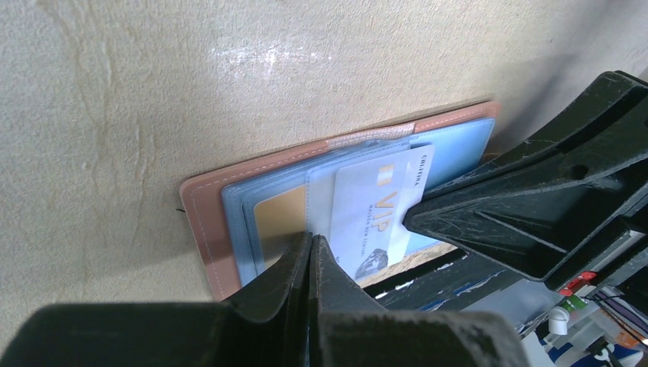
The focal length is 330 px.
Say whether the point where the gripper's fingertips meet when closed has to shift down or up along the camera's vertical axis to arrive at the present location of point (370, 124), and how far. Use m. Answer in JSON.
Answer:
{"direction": "up", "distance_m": 0.051}

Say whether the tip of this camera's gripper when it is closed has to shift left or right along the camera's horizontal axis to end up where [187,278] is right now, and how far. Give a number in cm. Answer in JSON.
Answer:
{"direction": "left", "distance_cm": 5.4}

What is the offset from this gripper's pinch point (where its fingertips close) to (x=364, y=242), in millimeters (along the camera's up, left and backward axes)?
(-6, -27, -28)

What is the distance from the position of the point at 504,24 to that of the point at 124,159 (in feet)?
0.529

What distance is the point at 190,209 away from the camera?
0.118 m

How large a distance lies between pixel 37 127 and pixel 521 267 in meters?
0.211

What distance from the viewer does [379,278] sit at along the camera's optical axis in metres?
0.240

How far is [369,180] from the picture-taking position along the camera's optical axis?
0.495 feet

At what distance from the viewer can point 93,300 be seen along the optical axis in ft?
0.412

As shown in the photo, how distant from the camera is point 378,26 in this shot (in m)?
0.115

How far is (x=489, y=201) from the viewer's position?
0.533 ft

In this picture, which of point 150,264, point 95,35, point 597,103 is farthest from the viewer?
point 597,103

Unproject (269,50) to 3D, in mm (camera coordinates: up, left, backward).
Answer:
(42, 19, -101)

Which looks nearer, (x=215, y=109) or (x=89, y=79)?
(x=89, y=79)

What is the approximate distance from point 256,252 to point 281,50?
8.3 centimetres

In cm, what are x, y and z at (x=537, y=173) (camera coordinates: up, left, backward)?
(0.6, -9.8, -15.4)

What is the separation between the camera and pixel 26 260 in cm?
10.3

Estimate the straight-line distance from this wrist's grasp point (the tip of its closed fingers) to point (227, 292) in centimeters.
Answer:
4.7

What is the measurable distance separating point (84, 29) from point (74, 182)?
4.4cm

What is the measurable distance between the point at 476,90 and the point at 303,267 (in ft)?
0.408

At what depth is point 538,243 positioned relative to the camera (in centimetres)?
17.6

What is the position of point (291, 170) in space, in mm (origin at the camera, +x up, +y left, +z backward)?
(6, 15, -128)

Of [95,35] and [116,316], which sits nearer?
[116,316]

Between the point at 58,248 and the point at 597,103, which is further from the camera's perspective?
the point at 597,103

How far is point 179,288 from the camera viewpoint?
145mm

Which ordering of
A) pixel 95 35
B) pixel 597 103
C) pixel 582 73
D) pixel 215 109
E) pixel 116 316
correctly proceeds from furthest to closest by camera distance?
pixel 582 73, pixel 597 103, pixel 215 109, pixel 95 35, pixel 116 316
